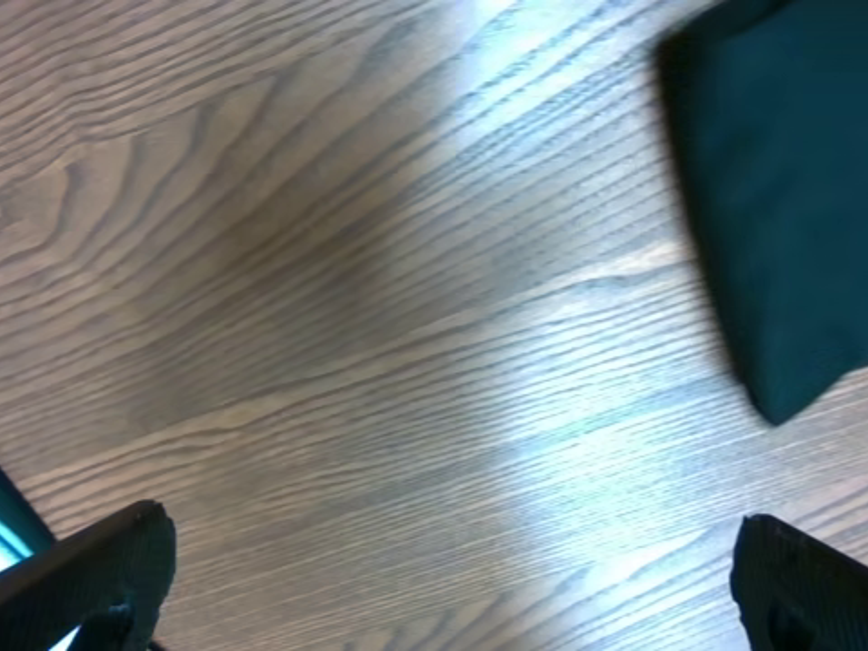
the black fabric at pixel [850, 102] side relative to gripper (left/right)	right
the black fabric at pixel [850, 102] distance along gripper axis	18.0 centimetres
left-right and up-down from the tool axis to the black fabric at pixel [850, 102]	15.8 centimetres to the right, then 5.0 centimetres up
